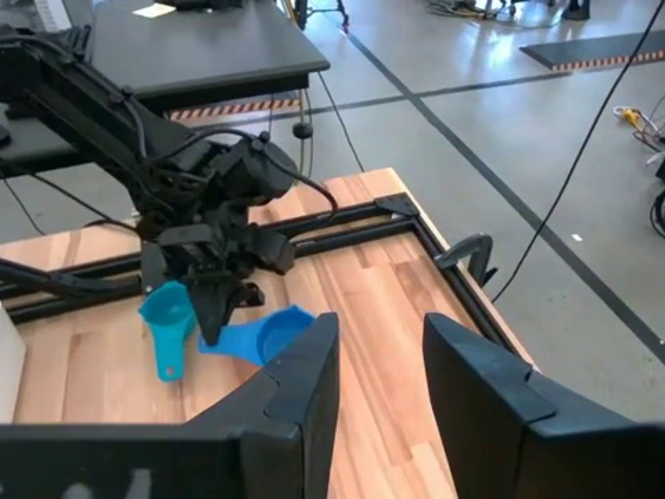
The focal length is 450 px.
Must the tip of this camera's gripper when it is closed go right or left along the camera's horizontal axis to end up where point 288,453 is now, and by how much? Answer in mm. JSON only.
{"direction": "left", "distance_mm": 18}

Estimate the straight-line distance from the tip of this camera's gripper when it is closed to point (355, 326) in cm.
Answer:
51.8

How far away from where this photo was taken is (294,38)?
3.382 ft

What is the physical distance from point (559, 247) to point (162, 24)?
1.75m

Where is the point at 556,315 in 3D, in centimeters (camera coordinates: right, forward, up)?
(86.1, 172.0, -25.3)

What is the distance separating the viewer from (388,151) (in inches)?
101.83

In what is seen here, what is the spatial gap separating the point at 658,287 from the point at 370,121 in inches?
70.28

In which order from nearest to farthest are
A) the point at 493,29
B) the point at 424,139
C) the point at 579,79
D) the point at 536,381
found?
the point at 536,381 → the point at 424,139 → the point at 579,79 → the point at 493,29

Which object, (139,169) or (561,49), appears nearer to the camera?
(139,169)

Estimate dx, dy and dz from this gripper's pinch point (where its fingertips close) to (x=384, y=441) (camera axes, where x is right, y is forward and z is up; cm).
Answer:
(4.5, 39.8, -19.6)

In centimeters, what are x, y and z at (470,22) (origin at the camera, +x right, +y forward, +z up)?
(128.1, 417.2, 209.7)

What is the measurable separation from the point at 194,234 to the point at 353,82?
10.039 ft

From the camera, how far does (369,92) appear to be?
314.3 cm

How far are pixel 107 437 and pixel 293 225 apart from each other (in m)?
0.72

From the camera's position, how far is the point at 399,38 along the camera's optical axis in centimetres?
390.8

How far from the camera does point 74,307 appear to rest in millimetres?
642

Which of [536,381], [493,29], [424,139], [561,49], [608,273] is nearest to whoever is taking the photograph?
[536,381]

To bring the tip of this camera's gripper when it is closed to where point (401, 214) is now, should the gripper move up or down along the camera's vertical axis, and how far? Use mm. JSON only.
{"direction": "up", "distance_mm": 78}

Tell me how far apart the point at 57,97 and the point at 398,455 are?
0.53 metres

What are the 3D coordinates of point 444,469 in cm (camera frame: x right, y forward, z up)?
(12.1, 48.4, -23.6)

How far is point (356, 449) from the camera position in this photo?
500 millimetres

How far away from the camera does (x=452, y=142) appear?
2.65 m

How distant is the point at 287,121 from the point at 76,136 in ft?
7.90

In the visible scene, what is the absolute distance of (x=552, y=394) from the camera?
0.222 feet

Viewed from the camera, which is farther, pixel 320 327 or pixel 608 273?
pixel 608 273

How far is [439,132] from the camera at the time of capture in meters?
2.73

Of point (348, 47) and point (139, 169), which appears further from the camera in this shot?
point (348, 47)
